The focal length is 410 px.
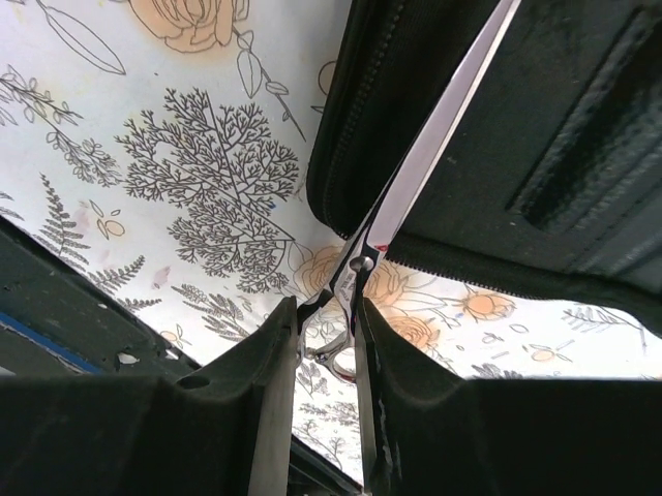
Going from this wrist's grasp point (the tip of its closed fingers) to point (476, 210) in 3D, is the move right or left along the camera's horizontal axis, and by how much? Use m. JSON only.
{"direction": "right", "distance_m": 0.043}

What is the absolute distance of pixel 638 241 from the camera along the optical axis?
0.400 feet

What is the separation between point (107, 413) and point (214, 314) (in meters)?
0.158

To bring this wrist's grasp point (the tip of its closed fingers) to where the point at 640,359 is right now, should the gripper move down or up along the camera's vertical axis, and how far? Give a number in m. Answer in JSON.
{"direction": "down", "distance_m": 0.028}

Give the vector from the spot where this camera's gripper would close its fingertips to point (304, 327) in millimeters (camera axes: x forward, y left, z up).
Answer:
(-2, 8, -8)

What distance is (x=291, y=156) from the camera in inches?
4.74

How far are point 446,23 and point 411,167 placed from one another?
32mm

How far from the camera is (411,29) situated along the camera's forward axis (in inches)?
3.29

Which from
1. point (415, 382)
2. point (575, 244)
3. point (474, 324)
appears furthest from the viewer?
point (474, 324)

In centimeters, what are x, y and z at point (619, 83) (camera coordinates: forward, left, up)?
(8.8, -6.3, 3.7)

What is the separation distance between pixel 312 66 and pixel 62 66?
0.222 ft

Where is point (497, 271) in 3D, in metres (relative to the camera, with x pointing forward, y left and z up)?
(0.132, -0.054, -0.006)

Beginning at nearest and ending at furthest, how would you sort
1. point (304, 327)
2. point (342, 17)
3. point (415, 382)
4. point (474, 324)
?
point (415, 382) → point (342, 17) → point (304, 327) → point (474, 324)

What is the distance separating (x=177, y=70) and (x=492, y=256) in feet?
0.351

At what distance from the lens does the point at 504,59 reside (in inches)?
3.40

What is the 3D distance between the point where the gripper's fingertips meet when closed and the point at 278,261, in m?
0.025

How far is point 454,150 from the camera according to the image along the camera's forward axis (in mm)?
104

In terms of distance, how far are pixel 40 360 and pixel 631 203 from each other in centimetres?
28.9

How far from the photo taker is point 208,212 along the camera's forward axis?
0.140 m

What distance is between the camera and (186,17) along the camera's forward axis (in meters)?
0.095

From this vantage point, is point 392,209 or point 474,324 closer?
point 392,209

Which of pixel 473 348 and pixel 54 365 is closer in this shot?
pixel 473 348

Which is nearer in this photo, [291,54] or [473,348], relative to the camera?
[291,54]

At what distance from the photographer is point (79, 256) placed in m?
0.165

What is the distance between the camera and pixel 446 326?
0.173 meters

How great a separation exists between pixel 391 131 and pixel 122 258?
0.398ft

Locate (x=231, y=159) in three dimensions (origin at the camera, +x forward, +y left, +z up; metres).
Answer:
(0.124, 0.030, 0.028)
